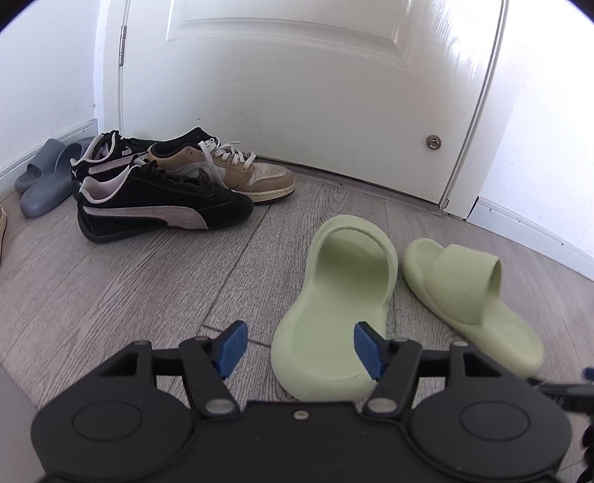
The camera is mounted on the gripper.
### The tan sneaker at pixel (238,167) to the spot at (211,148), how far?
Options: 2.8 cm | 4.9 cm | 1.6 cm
4.9 cm

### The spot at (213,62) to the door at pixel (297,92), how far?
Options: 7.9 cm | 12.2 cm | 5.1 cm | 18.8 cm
18.8 cm

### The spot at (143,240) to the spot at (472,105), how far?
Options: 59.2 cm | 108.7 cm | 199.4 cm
59.2 cm

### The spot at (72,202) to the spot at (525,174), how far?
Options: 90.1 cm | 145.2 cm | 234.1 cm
90.1 cm

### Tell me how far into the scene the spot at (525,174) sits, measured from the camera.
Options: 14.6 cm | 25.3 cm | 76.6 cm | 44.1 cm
44.1 cm

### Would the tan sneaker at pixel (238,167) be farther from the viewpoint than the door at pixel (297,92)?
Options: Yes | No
No

